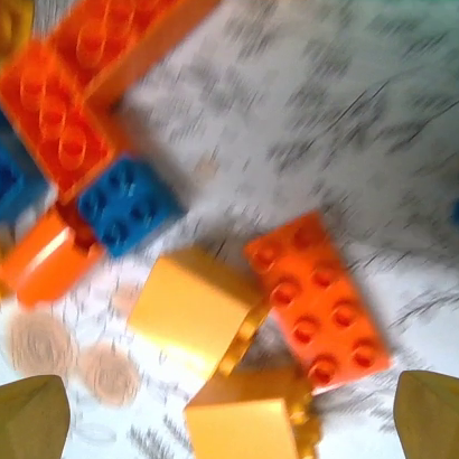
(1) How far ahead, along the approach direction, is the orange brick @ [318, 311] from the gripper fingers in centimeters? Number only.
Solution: 6.4
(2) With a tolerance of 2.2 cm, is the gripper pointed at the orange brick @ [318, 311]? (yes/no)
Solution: No
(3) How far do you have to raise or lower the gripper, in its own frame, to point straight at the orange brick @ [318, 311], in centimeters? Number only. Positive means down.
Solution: 2.5
